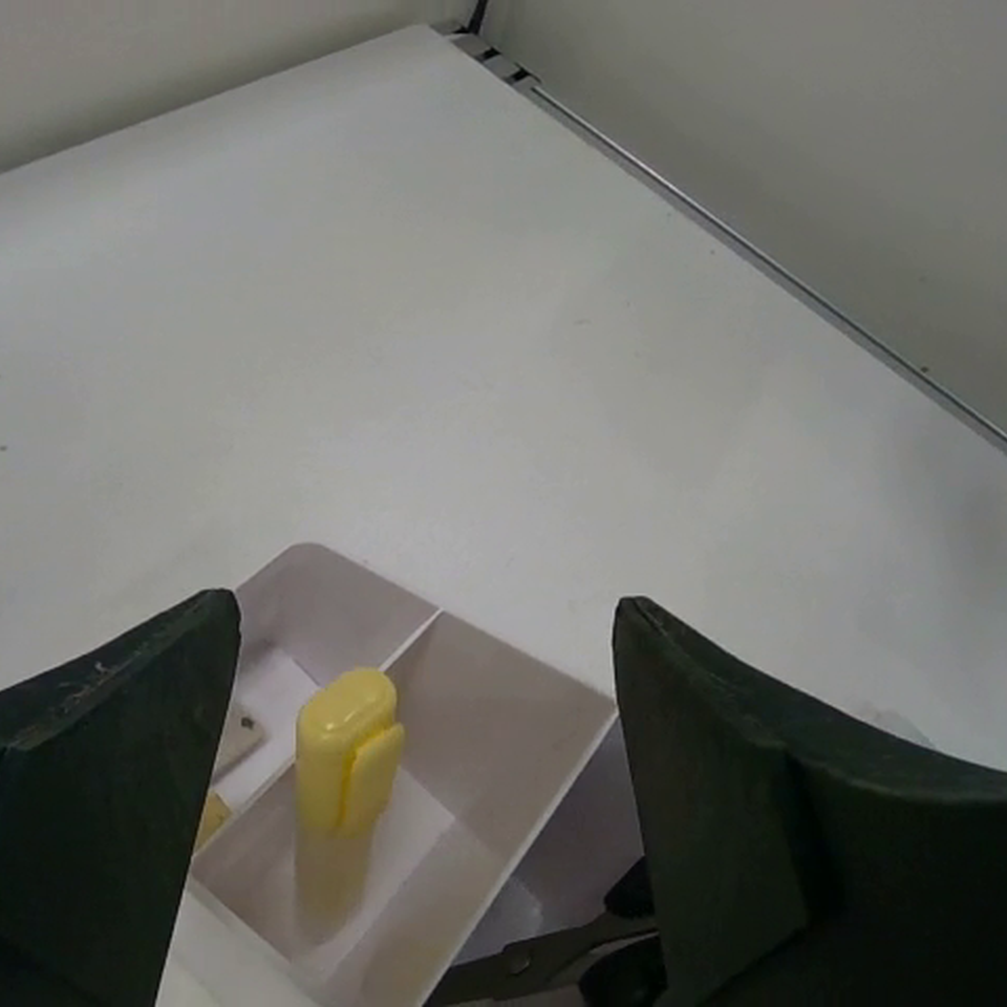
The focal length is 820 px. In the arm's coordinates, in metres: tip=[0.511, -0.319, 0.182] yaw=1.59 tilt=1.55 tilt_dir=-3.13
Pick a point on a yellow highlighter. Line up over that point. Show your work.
Yellow highlighter: at (345, 766)
Spot straight below the gripper: (369, 689)
Offset right in the image ≈ -0.001 m
Offset up in the image ≈ -0.013 m
Image right, in the arm's axes = (cos(yaw), sin(yaw)) = (cos(1.59), sin(1.59)) = (-0.019, 1.000)
Image up, in the arm's axes = (-sin(yaw), cos(yaw)) = (-1.000, -0.019)
Move = offset right × image right + offset up × image up = -0.001 × (-0.019, 1.000) + (-0.013) × (-1.000, -0.019) = (0.013, -0.001) m
Target = tip + move = (0.511, -0.319) + (0.013, -0.001) = (0.524, -0.320) m
Distance to move = √(0.013² + (-0.001)²) = 0.013 m
Lined up before moving (within 0.02 m)? 0.013 < 0.02, so yes
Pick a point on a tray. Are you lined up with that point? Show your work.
Tray: at (512, 657)
Spot straight below the gripper: (369, 689)
Offset right in the image ≈ 0.042 m
Offset up in the image ≈ 0.025 m
Image right, in the arm's axes = (cos(yaw), sin(yaw)) = (cos(1.59), sin(1.59)) = (-0.019, 1.000)
Image up, in the arm's axes = (-sin(yaw), cos(yaw)) = (-1.000, -0.019)
Move = offset right × image right + offset up × image up = 0.042 × (-0.019, 1.000) + 0.025 × (-1.000, -0.019) = (-0.026, 0.042) m
Target = tip + move = (0.511, -0.319) + (-0.026, 0.042) = (0.485, -0.277) m
Distance to move = √((-0.026)² + 0.042²) = 0.049 m
Lined up (within 0.02 m)? 0.049 ≥ 0.02, so no
